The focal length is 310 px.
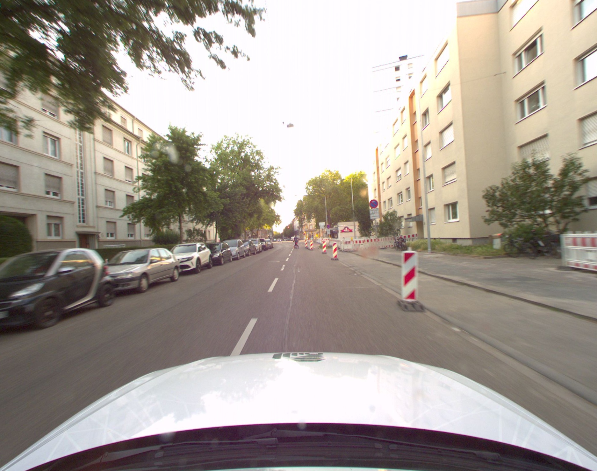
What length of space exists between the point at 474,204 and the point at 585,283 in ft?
45.0

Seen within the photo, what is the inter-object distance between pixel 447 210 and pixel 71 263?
23.6 meters

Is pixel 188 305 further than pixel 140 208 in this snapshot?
No

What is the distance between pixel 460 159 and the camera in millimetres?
20719

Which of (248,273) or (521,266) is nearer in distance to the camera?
(521,266)

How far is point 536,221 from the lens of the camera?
1748 cm

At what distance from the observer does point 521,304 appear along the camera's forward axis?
6090 millimetres

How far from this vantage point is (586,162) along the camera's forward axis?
14042mm

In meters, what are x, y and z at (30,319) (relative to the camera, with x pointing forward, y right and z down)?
(5.60, -4.94, 1.53)

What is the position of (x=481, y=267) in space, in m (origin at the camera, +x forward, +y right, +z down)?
(11.26, 6.57, 1.17)

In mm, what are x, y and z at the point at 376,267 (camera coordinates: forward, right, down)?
(14608, 3622, 1480)

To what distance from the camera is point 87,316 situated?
669 centimetres

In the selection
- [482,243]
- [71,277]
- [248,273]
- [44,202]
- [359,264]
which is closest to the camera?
[71,277]

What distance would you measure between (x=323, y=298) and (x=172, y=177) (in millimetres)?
17841

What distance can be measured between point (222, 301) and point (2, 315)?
4.04 meters

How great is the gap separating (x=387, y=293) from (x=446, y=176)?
18.6m

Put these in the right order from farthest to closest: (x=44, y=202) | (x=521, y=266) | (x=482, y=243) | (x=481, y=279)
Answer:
1. (x=44, y=202)
2. (x=482, y=243)
3. (x=521, y=266)
4. (x=481, y=279)

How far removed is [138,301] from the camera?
8.06 meters

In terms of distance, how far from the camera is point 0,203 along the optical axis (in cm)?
1826

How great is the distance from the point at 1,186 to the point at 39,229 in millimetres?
3373

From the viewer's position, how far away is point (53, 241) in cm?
2217

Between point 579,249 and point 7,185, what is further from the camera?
point 7,185

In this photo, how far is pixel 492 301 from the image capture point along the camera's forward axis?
21.3 feet
